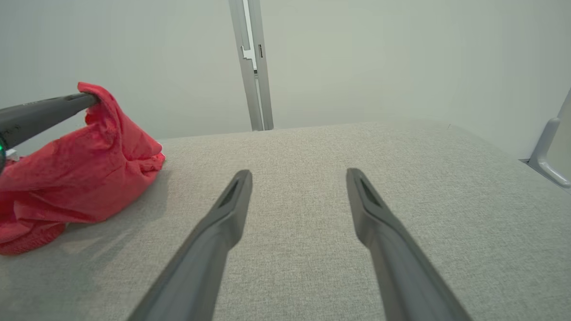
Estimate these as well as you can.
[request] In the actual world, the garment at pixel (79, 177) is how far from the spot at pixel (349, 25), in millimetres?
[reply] 678 millimetres.
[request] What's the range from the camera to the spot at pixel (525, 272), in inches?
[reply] 7.8 inches.
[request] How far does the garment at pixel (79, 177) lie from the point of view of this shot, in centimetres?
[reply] 23.4 centimetres.
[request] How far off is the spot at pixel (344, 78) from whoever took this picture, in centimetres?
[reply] 71.0 centimetres.
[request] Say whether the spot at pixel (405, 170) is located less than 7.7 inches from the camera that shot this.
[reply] No.
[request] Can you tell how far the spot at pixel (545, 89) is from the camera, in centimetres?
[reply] 68.9 centimetres.
